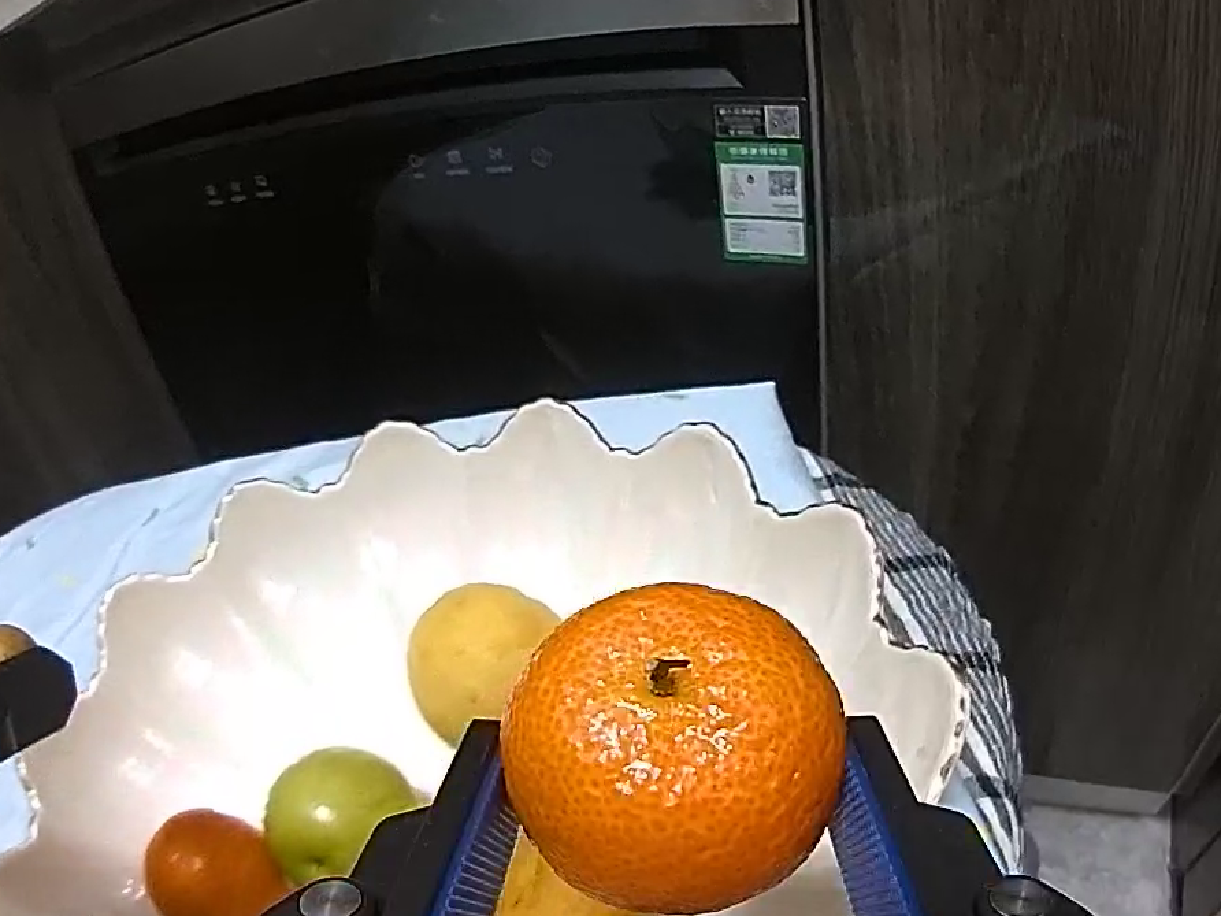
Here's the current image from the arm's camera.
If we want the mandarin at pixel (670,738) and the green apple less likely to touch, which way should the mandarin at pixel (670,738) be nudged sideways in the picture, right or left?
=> right
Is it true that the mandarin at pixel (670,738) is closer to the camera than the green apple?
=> yes
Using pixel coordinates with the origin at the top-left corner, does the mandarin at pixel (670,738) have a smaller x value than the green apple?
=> no
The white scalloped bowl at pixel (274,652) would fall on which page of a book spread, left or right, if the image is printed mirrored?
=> right
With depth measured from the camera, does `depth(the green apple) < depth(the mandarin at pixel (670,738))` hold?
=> no
